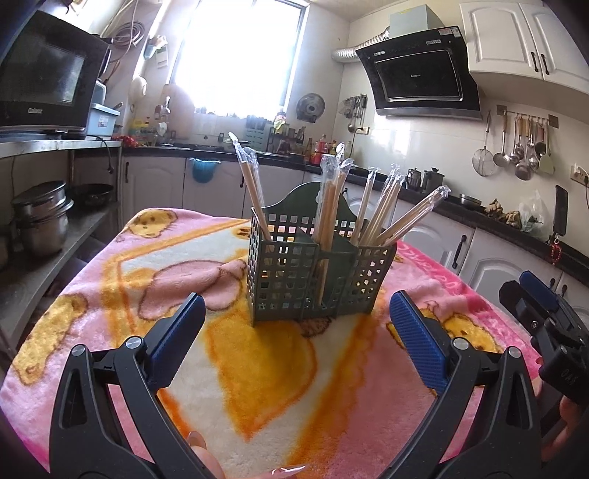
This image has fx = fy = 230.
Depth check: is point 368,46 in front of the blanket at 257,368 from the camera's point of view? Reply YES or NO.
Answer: NO.
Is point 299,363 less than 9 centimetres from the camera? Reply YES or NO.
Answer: NO.
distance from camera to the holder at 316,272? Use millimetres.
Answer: About 250 millimetres.
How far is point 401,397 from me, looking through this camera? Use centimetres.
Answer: About 16.4 centimetres.
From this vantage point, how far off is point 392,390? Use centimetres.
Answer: About 17.3 centimetres.
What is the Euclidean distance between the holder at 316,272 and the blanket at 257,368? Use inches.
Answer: About 4.8 inches.
